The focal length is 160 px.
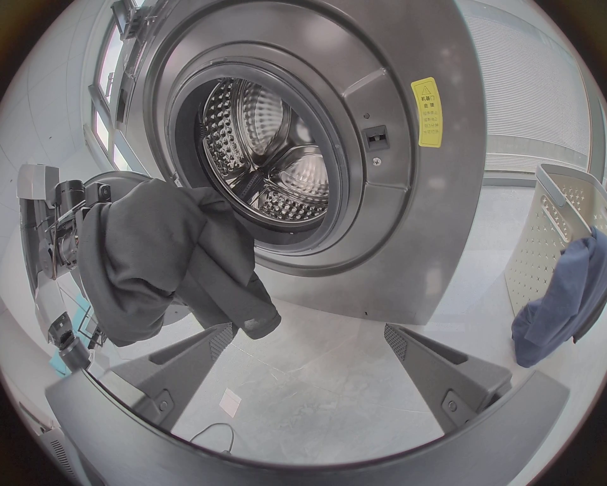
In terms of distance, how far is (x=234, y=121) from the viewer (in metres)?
0.436

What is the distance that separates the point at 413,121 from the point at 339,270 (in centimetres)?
24.8

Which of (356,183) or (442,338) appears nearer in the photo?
(356,183)

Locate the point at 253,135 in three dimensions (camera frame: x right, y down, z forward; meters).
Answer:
(-0.168, -0.355, 0.478)

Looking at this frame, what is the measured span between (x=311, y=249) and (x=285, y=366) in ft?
1.337

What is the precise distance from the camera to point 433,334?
1.071 ft

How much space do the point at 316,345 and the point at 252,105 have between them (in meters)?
0.759

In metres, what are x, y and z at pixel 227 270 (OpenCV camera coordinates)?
(-0.091, 0.033, 0.185)

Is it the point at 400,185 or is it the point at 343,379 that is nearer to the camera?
the point at 400,185

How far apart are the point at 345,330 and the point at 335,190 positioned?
0.430 m

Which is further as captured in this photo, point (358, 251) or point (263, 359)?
point (263, 359)

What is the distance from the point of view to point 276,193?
586 mm

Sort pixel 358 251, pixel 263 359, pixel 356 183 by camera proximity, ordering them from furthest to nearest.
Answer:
pixel 263 359, pixel 358 251, pixel 356 183

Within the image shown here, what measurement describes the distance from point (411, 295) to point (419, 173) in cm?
23.5

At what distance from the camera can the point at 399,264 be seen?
21.7 centimetres

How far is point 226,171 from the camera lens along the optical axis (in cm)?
48.4

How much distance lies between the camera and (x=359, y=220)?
200 millimetres

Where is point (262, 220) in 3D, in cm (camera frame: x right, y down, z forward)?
(-9.8, -5.3, 38.7)

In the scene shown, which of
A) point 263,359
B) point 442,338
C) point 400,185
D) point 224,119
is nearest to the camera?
point 400,185

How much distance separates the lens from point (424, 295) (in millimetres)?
248

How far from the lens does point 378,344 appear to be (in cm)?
37.9

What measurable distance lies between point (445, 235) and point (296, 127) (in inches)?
16.73

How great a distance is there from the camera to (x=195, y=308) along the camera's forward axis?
0.172m
